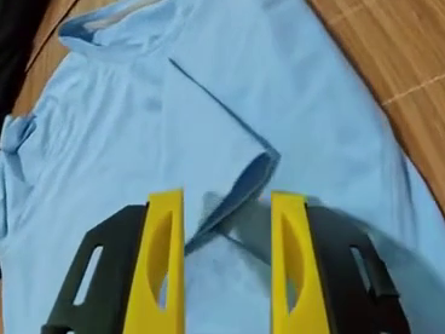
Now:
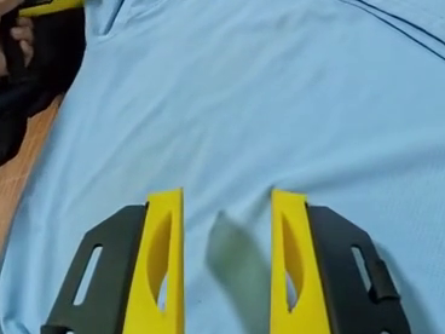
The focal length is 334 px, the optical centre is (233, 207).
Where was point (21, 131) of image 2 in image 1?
out of view
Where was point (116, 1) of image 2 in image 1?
[1, 203]
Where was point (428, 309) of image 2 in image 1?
out of view
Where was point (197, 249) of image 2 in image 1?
out of view
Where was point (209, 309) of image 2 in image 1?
out of view
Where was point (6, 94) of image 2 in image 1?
out of view
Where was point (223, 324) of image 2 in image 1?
out of view
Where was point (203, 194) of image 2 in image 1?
out of view
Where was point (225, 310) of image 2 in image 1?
out of view
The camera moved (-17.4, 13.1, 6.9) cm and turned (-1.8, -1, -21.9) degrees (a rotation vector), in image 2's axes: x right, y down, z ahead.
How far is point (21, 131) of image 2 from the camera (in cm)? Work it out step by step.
Match in image 1: out of view, so can't triangulate
Depth ≈ 51.4 cm
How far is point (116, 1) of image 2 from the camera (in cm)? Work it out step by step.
Match in image 1: (1, 203)
Lens distortion: too large to triangulate
Depth ≈ 41.6 cm
